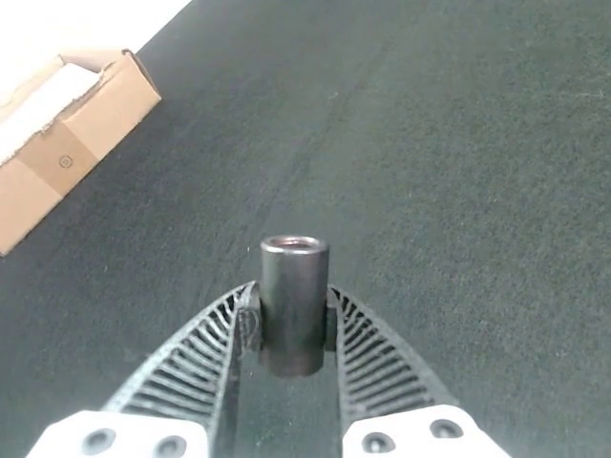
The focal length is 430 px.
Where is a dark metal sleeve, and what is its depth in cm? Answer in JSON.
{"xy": [293, 261], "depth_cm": 11.3}
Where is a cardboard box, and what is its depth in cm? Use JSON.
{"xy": [45, 159], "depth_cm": 34.8}
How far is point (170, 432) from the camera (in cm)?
7.4
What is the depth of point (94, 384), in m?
0.234
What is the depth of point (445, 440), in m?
0.074
